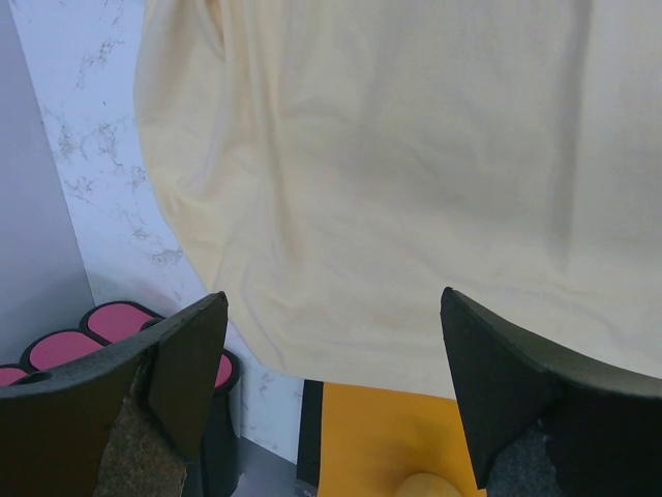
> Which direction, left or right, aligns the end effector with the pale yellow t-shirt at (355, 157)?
I'd say right.
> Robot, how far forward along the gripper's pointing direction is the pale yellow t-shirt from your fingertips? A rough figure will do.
Close to 138 mm.
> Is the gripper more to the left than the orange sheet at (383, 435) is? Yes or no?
Yes.
